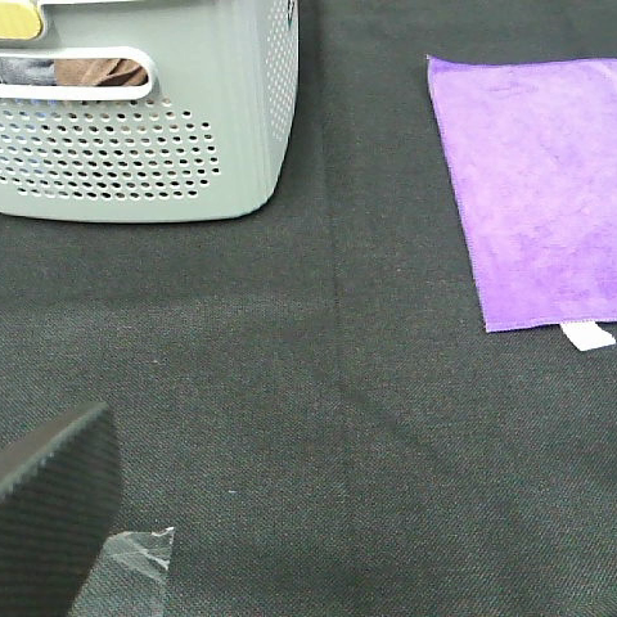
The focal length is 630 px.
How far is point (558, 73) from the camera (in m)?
0.623
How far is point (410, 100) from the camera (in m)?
0.598
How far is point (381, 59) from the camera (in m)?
0.642
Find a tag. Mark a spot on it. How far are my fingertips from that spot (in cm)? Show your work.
Where the fingertips would meet: at (372, 447), depth ≈ 12.1 cm
Tag: at (588, 337), depth ≈ 43.1 cm
Ahead = object depth - fingertip depth = 43.1 - 12.1 = 31.0 cm
Right of the fingertips ≈ 14.6 cm
Down from the fingertips ≈ 0.7 cm
Straight-line distance = √(ahead² + right² + down²) = √(31.0² + 14.6² + 0.7²) = 34.3 cm
